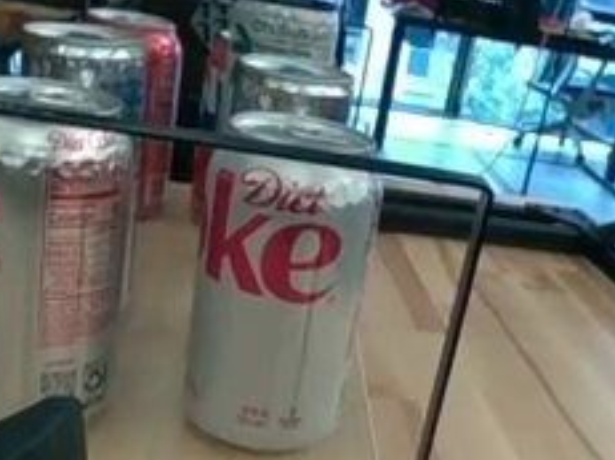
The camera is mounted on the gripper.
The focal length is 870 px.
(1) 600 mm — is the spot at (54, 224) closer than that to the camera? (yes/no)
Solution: Yes
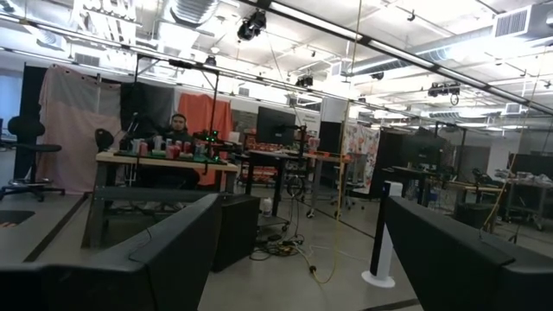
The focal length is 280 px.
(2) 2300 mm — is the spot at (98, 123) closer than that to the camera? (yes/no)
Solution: No
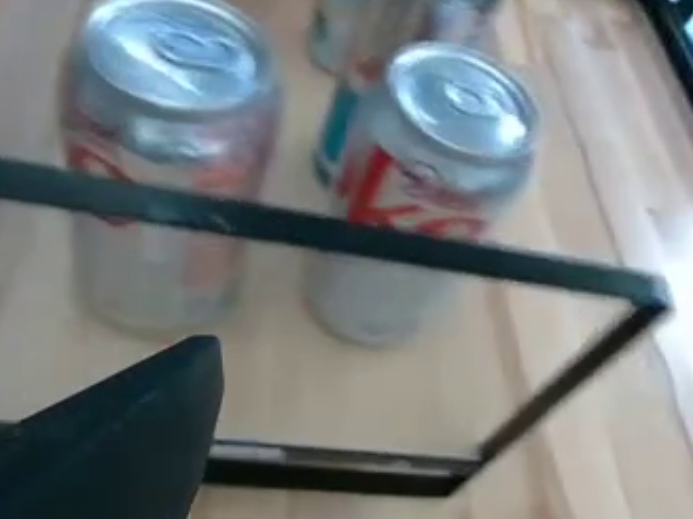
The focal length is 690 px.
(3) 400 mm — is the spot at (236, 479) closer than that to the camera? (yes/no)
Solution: Yes
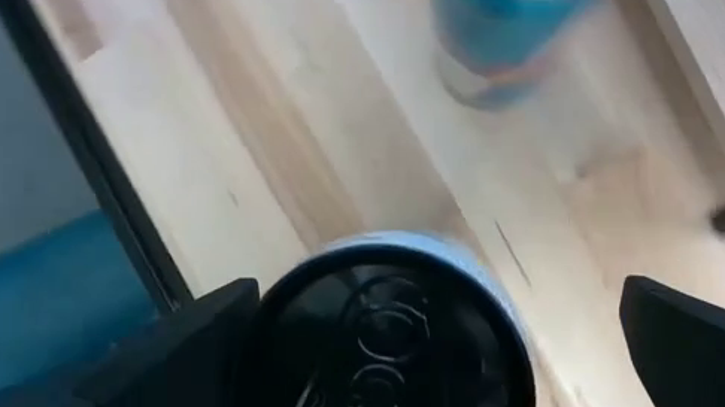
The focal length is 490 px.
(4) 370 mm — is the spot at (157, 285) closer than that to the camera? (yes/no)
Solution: Yes
